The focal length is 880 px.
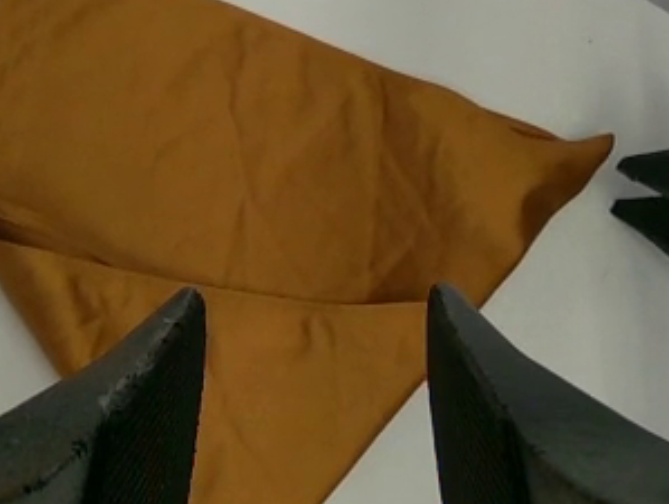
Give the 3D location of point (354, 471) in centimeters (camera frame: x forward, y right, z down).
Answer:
(50.1, 1.1, 12.2)

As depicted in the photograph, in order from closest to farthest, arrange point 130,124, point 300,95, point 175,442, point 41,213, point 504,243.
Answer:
point 175,442
point 41,213
point 130,124
point 300,95
point 504,243

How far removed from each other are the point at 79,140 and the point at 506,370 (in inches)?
14.59

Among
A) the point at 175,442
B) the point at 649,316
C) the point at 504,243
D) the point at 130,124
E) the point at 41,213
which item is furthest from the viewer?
the point at 649,316

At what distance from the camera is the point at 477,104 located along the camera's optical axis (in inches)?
24.74

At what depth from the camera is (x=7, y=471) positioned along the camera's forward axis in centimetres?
7.4

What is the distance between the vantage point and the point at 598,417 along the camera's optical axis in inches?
3.64

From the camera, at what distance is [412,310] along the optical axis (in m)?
0.541

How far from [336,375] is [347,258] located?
7.1cm

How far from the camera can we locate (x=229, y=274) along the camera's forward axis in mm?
477

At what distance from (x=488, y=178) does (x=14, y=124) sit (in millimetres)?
328

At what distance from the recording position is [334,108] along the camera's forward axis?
1.789 ft

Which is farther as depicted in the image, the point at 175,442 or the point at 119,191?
the point at 119,191

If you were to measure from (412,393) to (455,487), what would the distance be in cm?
41.7

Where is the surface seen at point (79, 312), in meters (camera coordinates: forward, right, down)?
(0.414, -0.120, 0.028)

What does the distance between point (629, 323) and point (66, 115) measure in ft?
1.488

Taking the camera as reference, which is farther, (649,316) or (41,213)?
(649,316)

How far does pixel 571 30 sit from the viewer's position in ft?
2.355

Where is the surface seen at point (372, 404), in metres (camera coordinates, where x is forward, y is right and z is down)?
(0.507, 0.021, 0.086)

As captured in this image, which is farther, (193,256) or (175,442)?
(193,256)

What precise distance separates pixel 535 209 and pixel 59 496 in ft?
1.932

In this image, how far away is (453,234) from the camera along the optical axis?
23.00 inches

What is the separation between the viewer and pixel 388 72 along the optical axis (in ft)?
1.896
